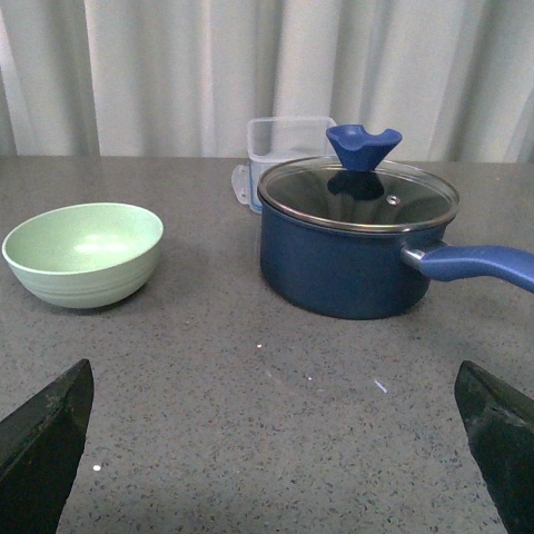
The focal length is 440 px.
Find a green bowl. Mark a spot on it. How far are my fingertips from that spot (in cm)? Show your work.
Where the fingertips would meet: pixel (263, 372), depth ≈ 10.0 cm
Green bowl: pixel (85, 254), depth ≈ 42.8 cm
Forward = object depth - fingertip depth = 42.8 - 10.0 = 32.8 cm
Right of the fingertips ≈ -14.7 cm
Down from the fingertips ≈ -4.0 cm
Straight-line distance = sqrt(forward^2 + right^2 + down^2) = sqrt(32.8^2 + (-14.7)^2 + (-4.0)^2) = 36.2 cm
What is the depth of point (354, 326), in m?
0.358
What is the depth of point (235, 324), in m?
0.361
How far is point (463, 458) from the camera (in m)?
0.252
